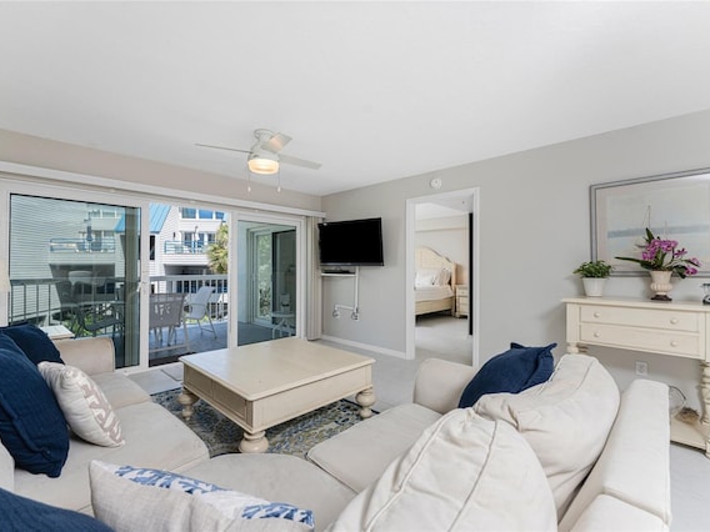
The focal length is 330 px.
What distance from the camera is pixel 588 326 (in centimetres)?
260

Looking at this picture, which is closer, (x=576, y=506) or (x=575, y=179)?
(x=576, y=506)

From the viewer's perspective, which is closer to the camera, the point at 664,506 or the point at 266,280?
the point at 664,506

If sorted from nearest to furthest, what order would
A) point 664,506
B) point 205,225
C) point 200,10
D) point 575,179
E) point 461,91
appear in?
point 664,506, point 200,10, point 461,91, point 575,179, point 205,225

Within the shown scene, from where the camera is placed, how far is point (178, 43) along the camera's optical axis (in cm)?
166

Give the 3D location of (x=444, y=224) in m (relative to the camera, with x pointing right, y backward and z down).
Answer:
(2.05, -7.69, -0.97)

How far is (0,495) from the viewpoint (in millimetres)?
482

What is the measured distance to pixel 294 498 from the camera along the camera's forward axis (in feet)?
3.56

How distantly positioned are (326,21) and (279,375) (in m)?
2.01

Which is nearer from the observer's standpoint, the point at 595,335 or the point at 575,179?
the point at 595,335

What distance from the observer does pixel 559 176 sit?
3127mm

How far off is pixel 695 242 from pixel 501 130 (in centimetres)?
163

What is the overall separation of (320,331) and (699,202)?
14.5 feet

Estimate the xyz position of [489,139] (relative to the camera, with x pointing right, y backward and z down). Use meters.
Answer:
(1.20, -3.01, -1.14)

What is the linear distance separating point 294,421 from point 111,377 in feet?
4.19

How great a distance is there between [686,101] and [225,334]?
5630mm

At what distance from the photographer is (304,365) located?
7.81 ft

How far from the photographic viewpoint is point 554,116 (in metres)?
2.57

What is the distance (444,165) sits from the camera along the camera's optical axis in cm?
380

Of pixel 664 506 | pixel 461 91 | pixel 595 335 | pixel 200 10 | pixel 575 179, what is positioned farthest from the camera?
pixel 575 179

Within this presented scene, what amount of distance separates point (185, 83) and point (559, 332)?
3621 millimetres

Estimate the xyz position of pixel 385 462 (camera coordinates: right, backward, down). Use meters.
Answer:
(0.12, -1.29, 0.77)

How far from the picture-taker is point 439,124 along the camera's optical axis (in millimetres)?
2673
